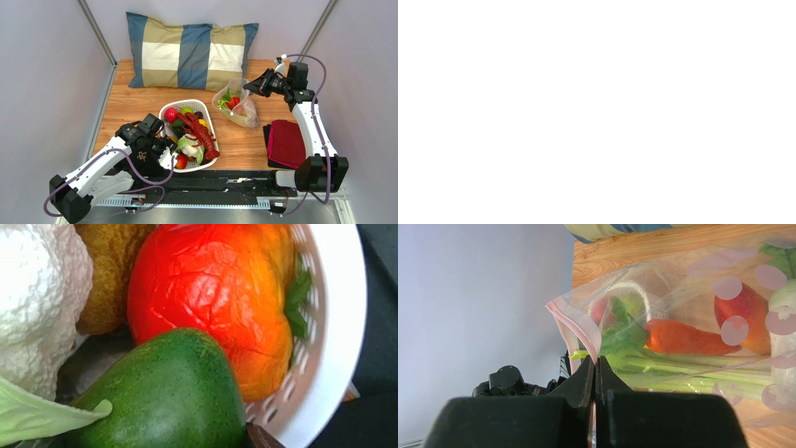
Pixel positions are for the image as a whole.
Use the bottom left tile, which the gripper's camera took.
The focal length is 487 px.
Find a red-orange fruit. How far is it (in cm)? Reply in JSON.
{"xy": [218, 289], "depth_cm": 16.6}
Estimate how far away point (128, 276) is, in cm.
20.0
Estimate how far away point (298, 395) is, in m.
0.164
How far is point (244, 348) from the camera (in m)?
0.170
